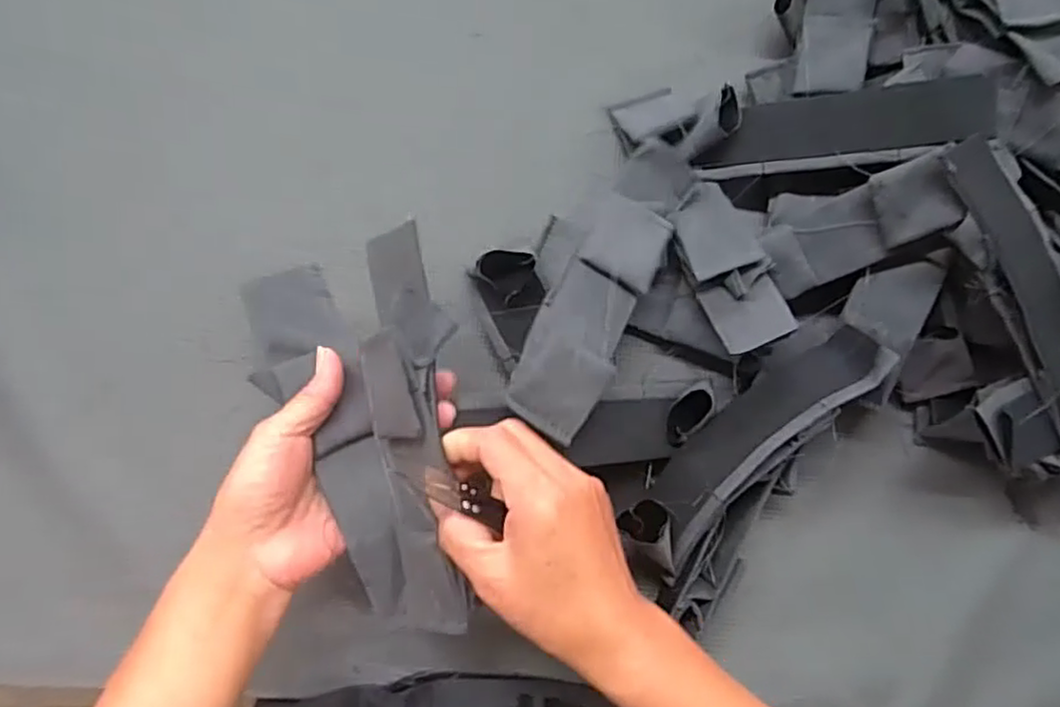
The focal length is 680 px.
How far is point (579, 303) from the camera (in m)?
0.384
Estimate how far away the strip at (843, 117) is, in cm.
42.0
